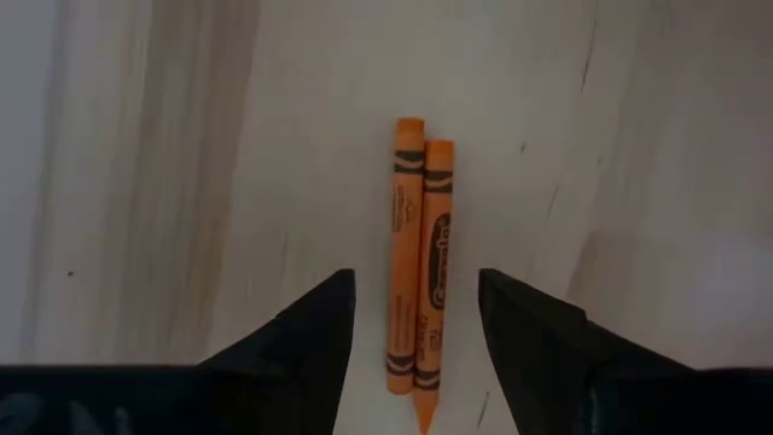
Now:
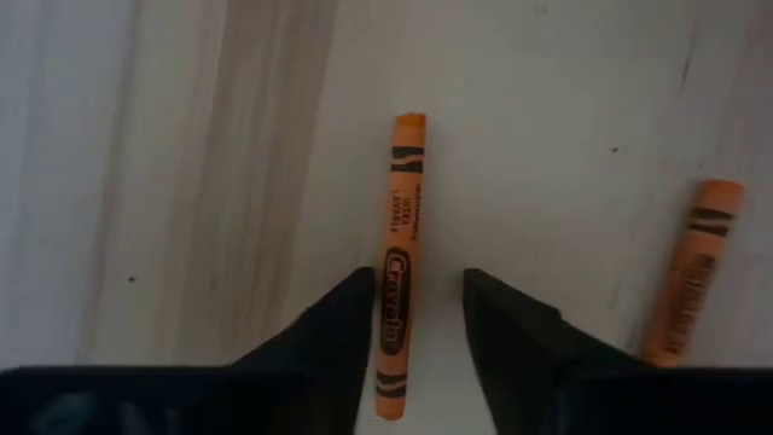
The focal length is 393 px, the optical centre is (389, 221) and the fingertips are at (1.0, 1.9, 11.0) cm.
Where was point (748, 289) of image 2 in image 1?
[636, 272]
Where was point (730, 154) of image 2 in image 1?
[623, 149]
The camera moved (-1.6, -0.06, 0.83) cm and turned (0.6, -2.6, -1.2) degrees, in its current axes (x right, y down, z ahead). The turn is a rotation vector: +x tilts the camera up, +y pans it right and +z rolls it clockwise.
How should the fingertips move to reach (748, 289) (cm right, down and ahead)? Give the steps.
In image 1: (636, 272)
Lens distortion: small
With the camera's turn undone = (636, 272) rotated by (-0.6, 2.6, 1.2) degrees = (661, 283)
Shift in x = 661 − 748 = -87 px
Pixels from centre = 661 − 389 = 272 px
Depth = (focal length × move right − pixels from centre × move ahead) ÷ shift = (393 × (-1.6) − 272 × 0.83) ÷ (-87) = (-628.8 − 225.76) ÷ (-87) = -854.56 ÷ (-87) = 9.8 cm
Right of the camera = (x − centre x) × depth ÷ focal length = (748 − 389) × 9.8 ÷ 393 = 9.0 cm
Down from the camera = (y − centre y) × depth ÷ focal length = (289 − 221) × 9.8 ÷ 393 = 1.7 cm
Offset = (right, down, depth) − fingertips = (9.0, 1.7, 9.8) − (1.0, 1.9, 11.0) = (8.0, -0.2, -1.2) cm
Would the fingertips close on that exact spot? no
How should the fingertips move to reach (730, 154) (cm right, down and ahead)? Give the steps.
In image 1: (623, 149)
Lens distortion: small
With the camera's turn undone = (623, 149) rotated by (-0.6, 2.6, 1.2) degrees = (649, 156)
Shift in x = 649 − 730 = -81 px
Pixels from centre = 649 − 389 = 260 px
Depth = (focal length × move right − pixels from centre × move ahead) ÷ shift = (393 × (-1.6) − 260 × 0.83) ÷ (-81) = (-628.8 − 215.8) ÷ (-81) = -844.6 ÷ (-81) = 10.4 cm
Right of the camera ≈ 9.2 cm
Down from the camera ≈ -1.8 cm
Offset = (right, down, depth) − fingertips = (9.2, -1.8, 10.4) − (1.0, 1.9, 11.0) = (8.2, -3.7, -0.6) cm
Would the fingertips close on that exact spot? no
